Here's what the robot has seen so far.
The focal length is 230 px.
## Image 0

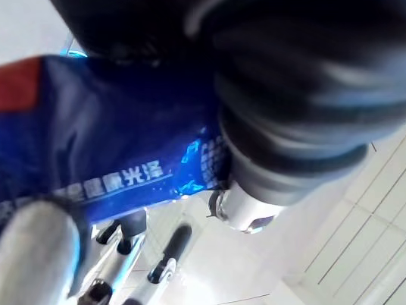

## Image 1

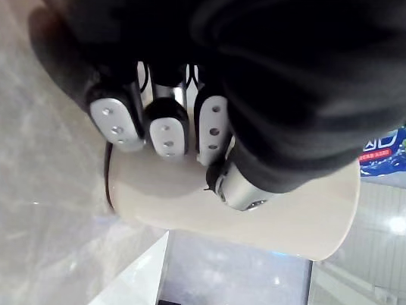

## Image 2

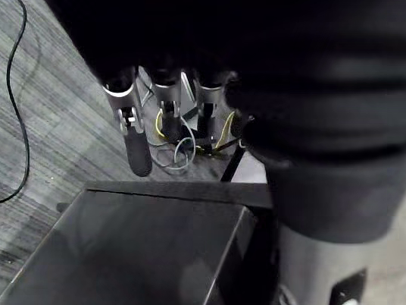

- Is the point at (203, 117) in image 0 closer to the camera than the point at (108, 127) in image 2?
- yes
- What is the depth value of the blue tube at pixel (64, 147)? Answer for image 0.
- roughly 66 millimetres
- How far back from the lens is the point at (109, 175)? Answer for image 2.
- roughly 661 millimetres
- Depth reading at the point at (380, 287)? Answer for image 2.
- roughly 80 millimetres
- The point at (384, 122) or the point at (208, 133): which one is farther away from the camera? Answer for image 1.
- the point at (208, 133)
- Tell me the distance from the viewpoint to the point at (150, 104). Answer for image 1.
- roughly 97 millimetres
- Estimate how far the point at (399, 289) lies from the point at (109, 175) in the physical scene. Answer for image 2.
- roughly 684 millimetres
